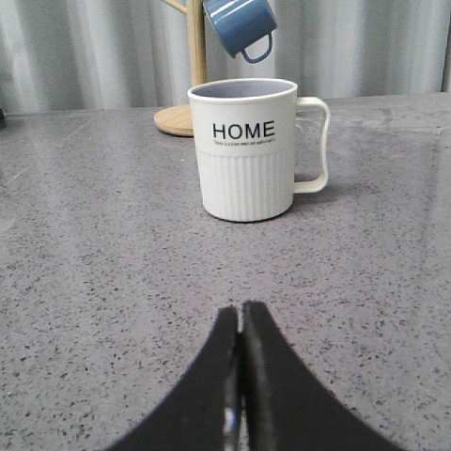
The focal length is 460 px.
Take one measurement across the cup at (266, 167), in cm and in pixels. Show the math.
Real size ≈ 11.7 cm
Endpoints: (255, 78), (273, 217)
Apparent size = √((273 - 255)² + (217 - 78)²) = 140 px
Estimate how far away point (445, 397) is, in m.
0.199
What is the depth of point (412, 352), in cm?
22.5
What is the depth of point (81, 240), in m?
0.346
